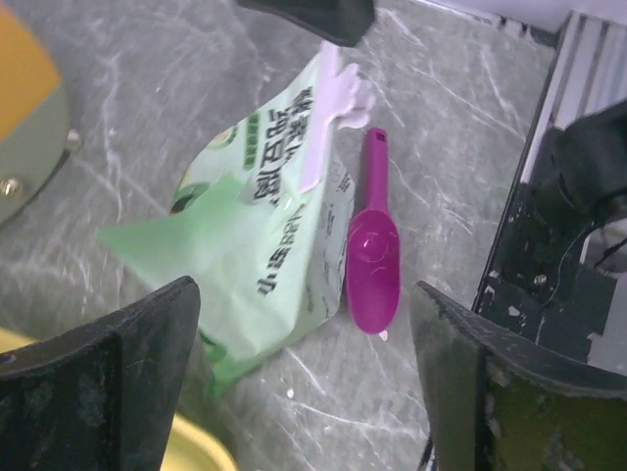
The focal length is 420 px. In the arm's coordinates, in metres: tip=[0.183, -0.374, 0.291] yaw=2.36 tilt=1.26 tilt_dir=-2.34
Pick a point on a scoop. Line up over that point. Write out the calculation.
Scoop: at (371, 269)
Spot straight below the gripper: (318, 361)
Error right in the image ≈ 0.050 m
Error up in the image ≈ 0.082 m
Image right, in the arm's axes = (cos(yaw), sin(yaw)) = (cos(2.36), sin(2.36)) = (-0.710, 0.704)
Image up, in the arm's axes = (-sin(yaw), cos(yaw)) = (-0.704, -0.710)
Move = error right × image right + error up × image up = 0.050 × (-0.710, 0.704) + 0.082 × (-0.704, -0.710) = (-0.093, -0.023) m
New position = tip + move = (0.183, -0.374) + (-0.093, -0.023) = (0.090, -0.397) m
Length of the move = √((-0.093)² + (-0.023)²) = 0.096 m
Lined up already (within 0.02 m)? 0.096 ≥ 0.02, so no
